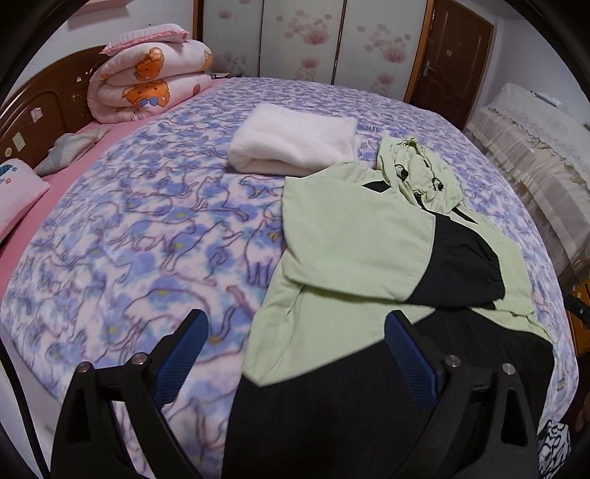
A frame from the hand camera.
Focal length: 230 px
Input: Which sits closer to the camera, the surface at (469, 318) or the surface at (206, 100), in this frame?
Output: the surface at (469, 318)
Input: Estimate how far from the lens the surface at (405, 104) is. A rough figure will do.
Output: 44 inches
Input: Do you think the surface at (200, 154) or the surface at (353, 306) is closer to the camera?
Output: the surface at (353, 306)
Input: Could you estimate how far the surface at (191, 147) is from the camera? A rough figure will do.
Output: 20 inches
Input: Depth reading at the surface at (384, 94)? A rough figure will do.
Output: 64 inches
Input: How far does the surface at (200, 154) sit from the surface at (384, 94)? A rough figure will do.
Output: 78 inches
